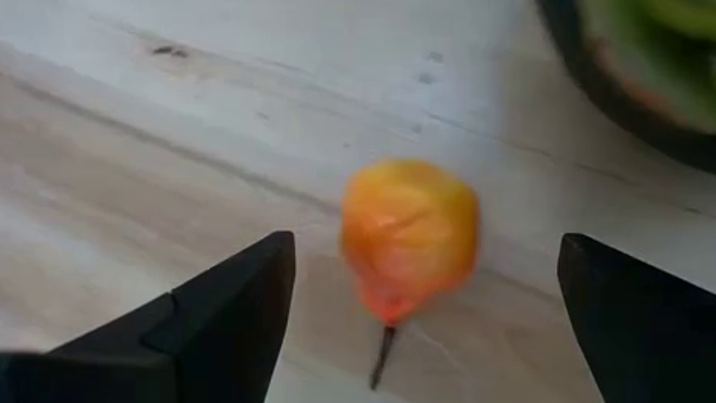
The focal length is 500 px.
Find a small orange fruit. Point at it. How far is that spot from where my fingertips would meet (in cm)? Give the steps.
Where the fingertips would meet: at (432, 253), depth ≈ 10.9 cm
Small orange fruit: at (410, 238), depth ≈ 9.6 cm
Forward = object depth - fingertip depth = 9.6 - 10.9 = -1.3 cm
Right of the fingertips ≈ -0.5 cm
Down from the fingertips ≈ -0.5 cm
Total distance = √(forward² + right² + down²) = √((-1.3)² + (-0.5)² + (-0.5)²) = 1.5 cm
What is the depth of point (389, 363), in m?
0.120
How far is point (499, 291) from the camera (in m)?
0.118
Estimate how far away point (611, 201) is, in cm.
11.6
